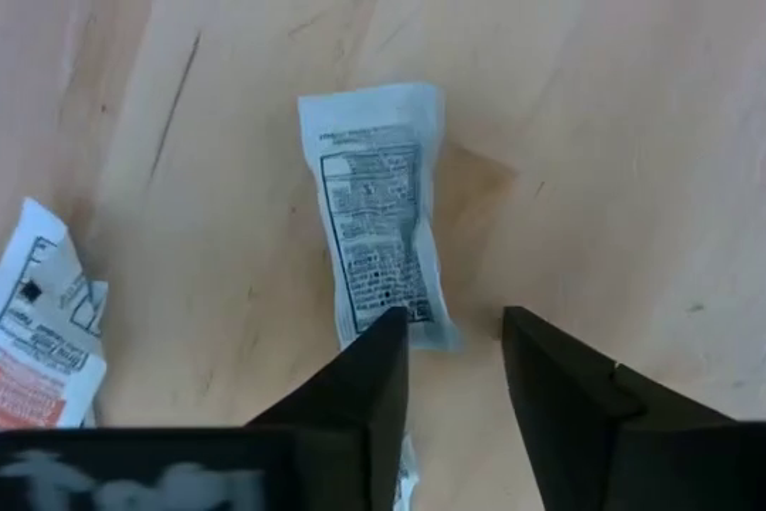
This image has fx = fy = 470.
> Determine how far the end effector tips are from the white printed packet located at (37,364). In centimetres, please. Roughly is fine.
10
